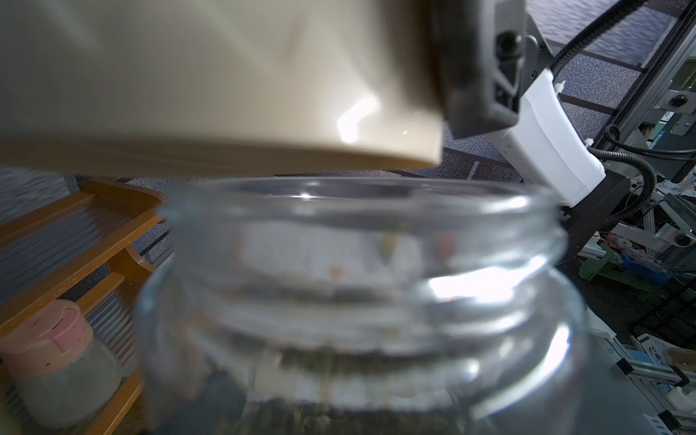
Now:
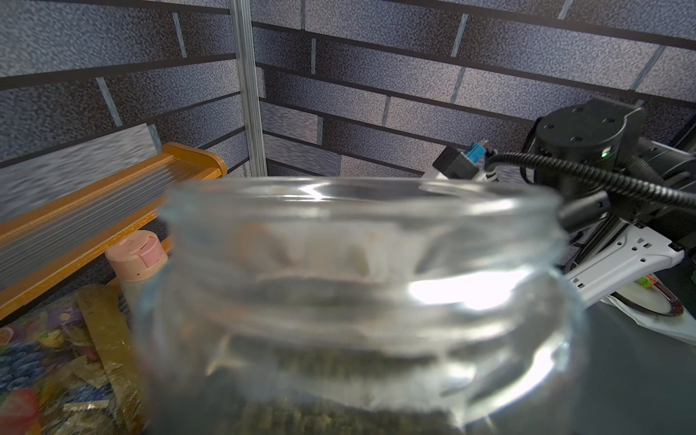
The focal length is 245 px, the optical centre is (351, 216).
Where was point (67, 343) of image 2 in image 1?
out of view
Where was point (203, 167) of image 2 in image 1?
[141, 208]
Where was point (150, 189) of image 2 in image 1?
[65, 242]
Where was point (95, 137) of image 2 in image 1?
out of view
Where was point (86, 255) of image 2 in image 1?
out of view
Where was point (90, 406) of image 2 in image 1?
out of view
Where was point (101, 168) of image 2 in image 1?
out of view
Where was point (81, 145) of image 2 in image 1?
out of view
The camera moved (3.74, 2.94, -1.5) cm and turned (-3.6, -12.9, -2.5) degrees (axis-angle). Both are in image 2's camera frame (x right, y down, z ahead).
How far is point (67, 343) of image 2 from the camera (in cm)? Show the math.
In image 1: out of view, so can't triangulate
Estimated depth ≈ 25.7 cm
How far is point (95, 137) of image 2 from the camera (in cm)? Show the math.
In image 1: out of view, so can't triangulate
Estimated depth ≈ 40.3 cm
